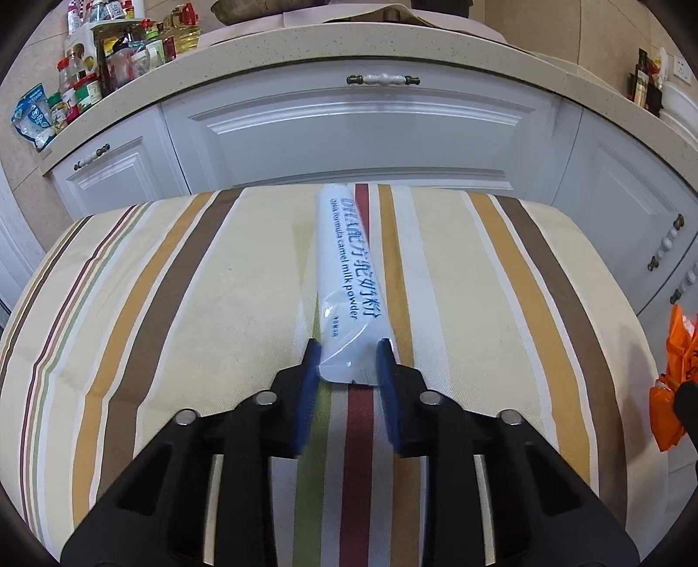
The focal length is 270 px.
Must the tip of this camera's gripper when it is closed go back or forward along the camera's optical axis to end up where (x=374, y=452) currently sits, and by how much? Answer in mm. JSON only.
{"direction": "back", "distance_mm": 29}

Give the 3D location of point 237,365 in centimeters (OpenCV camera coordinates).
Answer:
(-6.1, 4.4, 13.5)

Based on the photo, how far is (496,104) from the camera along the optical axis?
0.378 metres

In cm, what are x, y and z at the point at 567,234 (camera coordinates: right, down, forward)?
(21.8, -5.0, 19.9)

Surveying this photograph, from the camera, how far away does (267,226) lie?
216 mm

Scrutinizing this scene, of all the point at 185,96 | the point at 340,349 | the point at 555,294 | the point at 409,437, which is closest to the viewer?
the point at 409,437

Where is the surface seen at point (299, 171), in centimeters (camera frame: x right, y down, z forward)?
(-9.4, -22.0, 48.3)

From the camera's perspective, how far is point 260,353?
0.460 ft

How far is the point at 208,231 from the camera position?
0.220m

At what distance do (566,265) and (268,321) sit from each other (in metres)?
0.234

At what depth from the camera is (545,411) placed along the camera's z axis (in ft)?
0.338

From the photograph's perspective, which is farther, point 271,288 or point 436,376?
point 271,288

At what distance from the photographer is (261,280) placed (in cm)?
17.6

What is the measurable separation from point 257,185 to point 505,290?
0.486 meters

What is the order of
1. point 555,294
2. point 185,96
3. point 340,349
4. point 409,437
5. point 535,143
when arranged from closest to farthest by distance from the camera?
point 409,437 → point 340,349 → point 555,294 → point 185,96 → point 535,143

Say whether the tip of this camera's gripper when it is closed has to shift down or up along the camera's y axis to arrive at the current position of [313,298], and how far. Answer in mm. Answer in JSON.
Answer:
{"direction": "up", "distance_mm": 26}

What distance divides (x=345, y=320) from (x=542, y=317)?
0.422ft

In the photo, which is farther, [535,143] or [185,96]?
[535,143]

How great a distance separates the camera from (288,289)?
6.67 inches

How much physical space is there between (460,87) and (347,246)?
1.459 ft

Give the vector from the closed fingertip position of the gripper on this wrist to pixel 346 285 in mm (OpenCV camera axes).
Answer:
(-1, -34, 8)

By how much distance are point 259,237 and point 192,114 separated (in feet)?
1.246

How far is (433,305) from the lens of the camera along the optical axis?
0.499 feet

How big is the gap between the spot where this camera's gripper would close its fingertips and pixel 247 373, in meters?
0.056

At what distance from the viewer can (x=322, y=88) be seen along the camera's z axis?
0.366m

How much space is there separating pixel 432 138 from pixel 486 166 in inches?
5.74

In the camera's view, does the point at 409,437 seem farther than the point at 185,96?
No
